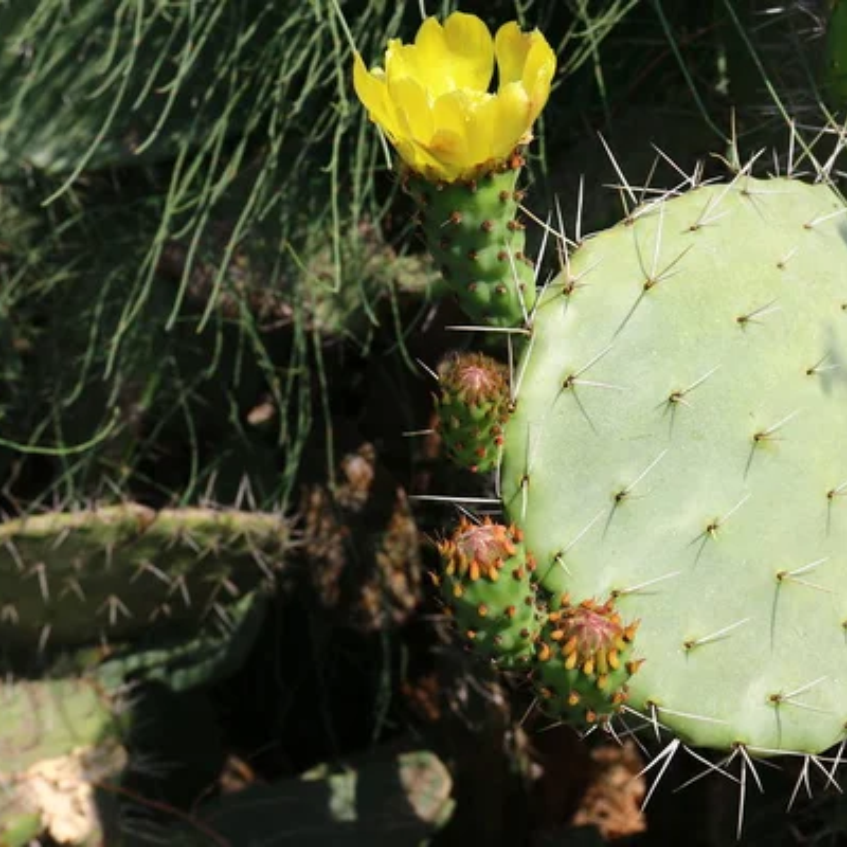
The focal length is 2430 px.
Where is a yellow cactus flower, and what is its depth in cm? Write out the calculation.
Position in the image: (458, 96)
Endpoints: (371, 119), (553, 68)
Apparent size = sqrt((553 - 371)^2 + (119 - 68)^2) = 189 px
Real size: about 7.0 cm
Distance = focal length * real size / apparent size = 2430 * 7.0 / 189 = 90.0 cm
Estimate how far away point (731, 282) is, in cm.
100.9
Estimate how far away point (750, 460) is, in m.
0.98
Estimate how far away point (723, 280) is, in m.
1.01
